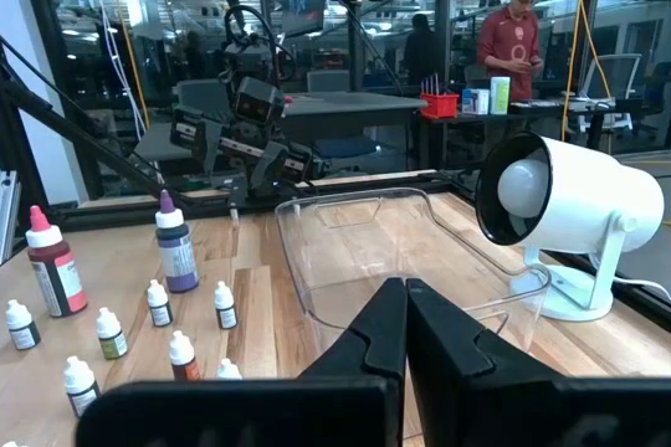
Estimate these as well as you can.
- fingertip proximity the white-capped bottle @ <157, 293> or the small bottle @ <21, 327>: the white-capped bottle
